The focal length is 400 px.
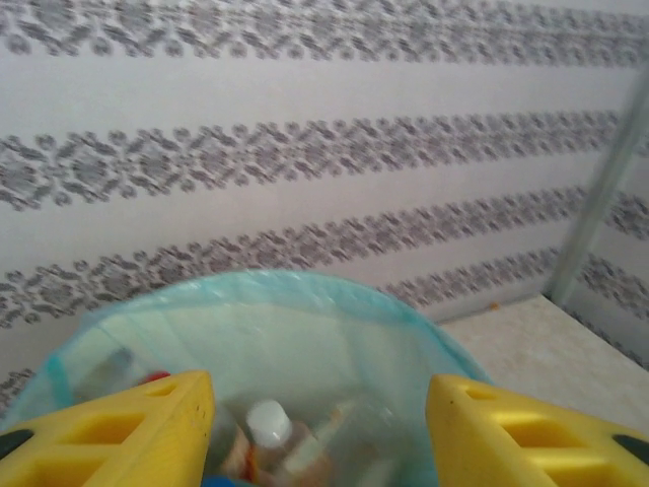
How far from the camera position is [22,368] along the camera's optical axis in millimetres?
455

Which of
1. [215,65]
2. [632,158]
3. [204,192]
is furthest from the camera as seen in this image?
[632,158]

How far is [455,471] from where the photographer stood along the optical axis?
0.254 ft

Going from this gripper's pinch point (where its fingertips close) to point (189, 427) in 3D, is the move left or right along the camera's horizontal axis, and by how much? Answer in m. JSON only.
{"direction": "left", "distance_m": 0.026}

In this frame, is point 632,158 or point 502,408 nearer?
point 502,408

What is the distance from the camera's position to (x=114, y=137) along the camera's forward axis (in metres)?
0.378

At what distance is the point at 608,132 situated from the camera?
0.686 metres

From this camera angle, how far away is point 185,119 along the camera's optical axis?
397 mm

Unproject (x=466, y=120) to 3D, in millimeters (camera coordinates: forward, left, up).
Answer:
(547, -205, 174)

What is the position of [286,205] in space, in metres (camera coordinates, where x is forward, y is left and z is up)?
(0.496, 0.039, 0.051)

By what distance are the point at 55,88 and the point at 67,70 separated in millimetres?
19

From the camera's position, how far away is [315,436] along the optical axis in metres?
0.309

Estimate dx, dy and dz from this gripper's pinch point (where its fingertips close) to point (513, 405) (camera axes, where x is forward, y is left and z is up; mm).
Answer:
(-20, -36, 5)

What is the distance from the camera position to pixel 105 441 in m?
0.074

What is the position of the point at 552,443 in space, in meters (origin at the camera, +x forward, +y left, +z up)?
(0.070, -0.042, -0.035)

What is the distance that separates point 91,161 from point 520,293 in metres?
0.809

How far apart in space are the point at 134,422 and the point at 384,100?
1.551 feet

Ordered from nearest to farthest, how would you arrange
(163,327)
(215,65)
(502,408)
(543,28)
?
(502,408) → (163,327) → (215,65) → (543,28)

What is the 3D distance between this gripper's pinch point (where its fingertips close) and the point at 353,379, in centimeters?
26.1

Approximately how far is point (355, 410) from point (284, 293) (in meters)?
0.118

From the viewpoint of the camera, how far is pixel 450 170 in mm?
581

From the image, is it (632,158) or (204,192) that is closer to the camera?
(204,192)

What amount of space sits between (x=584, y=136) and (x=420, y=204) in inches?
13.03

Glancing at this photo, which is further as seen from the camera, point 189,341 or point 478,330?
point 478,330

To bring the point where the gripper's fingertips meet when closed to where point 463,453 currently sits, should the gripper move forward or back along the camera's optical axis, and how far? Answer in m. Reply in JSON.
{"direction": "back", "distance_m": 0.021}

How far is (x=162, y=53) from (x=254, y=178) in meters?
0.155

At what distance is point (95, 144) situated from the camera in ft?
1.229
